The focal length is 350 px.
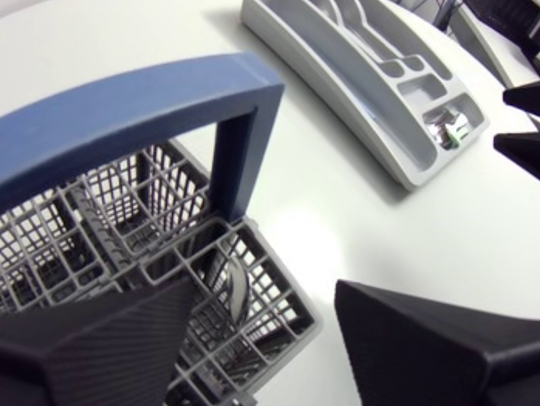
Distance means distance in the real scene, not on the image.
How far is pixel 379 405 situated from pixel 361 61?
16.68 inches

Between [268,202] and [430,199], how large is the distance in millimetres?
207

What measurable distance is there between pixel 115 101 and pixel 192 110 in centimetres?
1.7

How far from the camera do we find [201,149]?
33.0 centimetres

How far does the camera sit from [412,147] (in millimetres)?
413

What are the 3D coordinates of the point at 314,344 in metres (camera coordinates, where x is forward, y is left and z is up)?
(0.267, -0.037, -0.115)

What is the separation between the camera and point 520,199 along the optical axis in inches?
18.32

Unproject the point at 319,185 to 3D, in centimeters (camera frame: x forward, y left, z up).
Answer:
(34.9, -5.0, 1.8)

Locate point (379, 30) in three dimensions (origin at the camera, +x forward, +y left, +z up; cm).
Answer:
(56.1, -20.1, 31.2)

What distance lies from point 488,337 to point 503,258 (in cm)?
43.1

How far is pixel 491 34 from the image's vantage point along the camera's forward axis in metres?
0.90

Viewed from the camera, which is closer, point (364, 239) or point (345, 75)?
point (364, 239)

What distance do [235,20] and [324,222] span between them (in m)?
0.33

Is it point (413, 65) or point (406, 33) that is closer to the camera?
point (413, 65)

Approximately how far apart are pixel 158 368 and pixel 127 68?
0.36 meters

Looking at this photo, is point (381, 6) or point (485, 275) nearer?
point (485, 275)

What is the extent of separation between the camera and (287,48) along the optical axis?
412 millimetres

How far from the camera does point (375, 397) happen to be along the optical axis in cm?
8.3

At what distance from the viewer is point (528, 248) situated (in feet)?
1.36

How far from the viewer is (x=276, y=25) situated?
394 millimetres

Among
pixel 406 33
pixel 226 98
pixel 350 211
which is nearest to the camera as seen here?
pixel 226 98

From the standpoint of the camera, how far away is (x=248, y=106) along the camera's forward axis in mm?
89

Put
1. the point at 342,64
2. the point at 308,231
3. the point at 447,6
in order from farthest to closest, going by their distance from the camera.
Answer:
the point at 447,6
the point at 342,64
the point at 308,231
